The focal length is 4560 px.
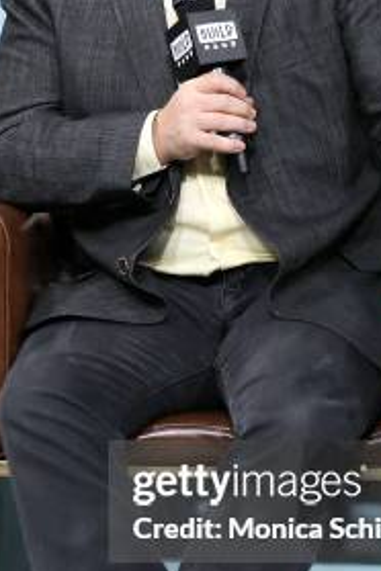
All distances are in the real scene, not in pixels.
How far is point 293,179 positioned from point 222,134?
159 millimetres

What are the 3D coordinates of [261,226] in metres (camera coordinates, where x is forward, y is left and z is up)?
(6.08, -0.09, 0.08)

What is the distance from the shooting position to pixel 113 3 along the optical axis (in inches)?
248

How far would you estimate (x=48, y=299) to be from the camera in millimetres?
6227

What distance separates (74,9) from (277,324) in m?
0.64

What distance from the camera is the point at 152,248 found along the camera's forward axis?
6.18 meters

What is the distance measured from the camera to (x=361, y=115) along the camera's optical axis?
6340 millimetres

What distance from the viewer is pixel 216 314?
613cm

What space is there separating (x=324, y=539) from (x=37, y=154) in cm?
83

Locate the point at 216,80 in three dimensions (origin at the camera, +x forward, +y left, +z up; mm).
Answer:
(5957, -33, 267)

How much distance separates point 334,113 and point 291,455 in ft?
2.67

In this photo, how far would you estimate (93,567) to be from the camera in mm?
5433

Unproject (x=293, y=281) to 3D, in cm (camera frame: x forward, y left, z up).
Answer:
(606, -14, 1)

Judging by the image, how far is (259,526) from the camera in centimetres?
543

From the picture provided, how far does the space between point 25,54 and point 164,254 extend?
39 centimetres

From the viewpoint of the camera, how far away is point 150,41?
624 centimetres

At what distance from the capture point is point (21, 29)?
642 centimetres

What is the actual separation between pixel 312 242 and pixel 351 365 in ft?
0.88
